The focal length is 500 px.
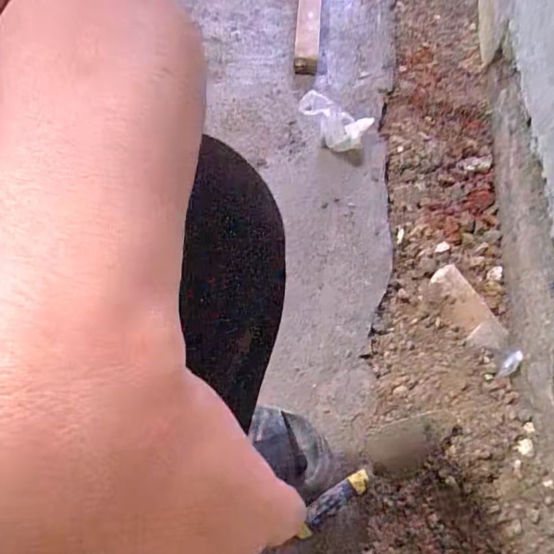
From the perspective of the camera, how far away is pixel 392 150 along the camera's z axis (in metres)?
1.063

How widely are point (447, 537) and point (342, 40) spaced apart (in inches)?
42.54

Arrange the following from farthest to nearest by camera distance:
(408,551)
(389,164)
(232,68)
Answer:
(232,68), (389,164), (408,551)

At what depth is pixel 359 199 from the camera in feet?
3.178

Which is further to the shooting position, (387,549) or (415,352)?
(415,352)

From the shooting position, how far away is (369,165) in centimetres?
101.2

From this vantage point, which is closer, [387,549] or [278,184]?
[387,549]

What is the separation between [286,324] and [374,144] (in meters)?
0.463

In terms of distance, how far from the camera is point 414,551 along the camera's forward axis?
2.174 feet

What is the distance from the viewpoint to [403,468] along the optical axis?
701 millimetres

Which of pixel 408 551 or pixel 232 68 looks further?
pixel 232 68

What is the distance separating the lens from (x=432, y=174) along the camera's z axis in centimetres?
103.6

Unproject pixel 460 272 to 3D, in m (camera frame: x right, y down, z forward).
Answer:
(0.332, -0.008, 0.893)

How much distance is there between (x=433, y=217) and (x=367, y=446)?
491mm

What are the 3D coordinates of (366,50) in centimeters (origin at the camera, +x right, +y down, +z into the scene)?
(22.1, -55.6, 121.7)

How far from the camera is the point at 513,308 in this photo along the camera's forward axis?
0.880m

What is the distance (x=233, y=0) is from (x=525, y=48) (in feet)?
2.355

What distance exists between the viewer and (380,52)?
3.994ft

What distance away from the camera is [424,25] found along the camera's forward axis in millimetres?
1279

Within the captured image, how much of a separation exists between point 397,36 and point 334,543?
1167mm

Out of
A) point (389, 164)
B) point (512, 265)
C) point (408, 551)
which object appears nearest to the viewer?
point (408, 551)

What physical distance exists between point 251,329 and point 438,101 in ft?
3.078

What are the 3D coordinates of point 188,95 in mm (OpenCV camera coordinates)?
(-51, -104, 287)
